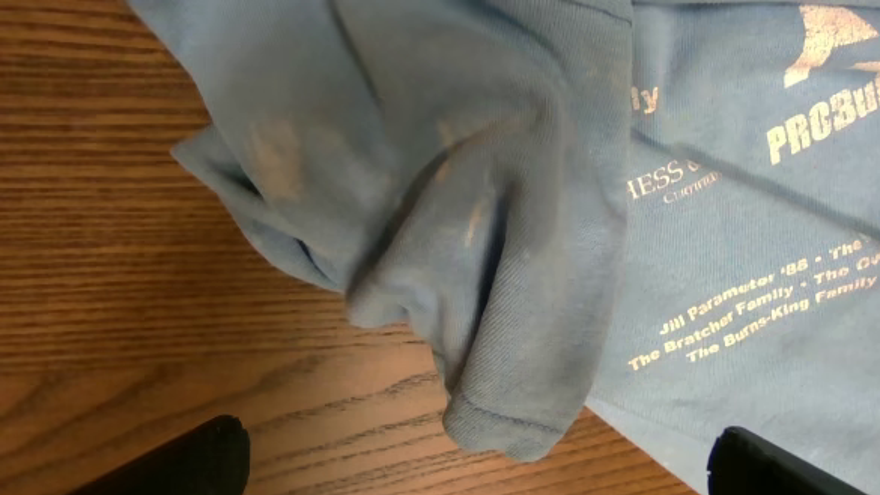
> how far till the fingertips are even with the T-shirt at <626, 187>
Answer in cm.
6.9 centimeters from the fingertips.
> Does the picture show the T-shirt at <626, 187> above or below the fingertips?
In the picture, the T-shirt at <626, 187> is above the fingertips.
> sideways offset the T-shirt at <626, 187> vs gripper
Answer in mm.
From here, 43 millimeters right.
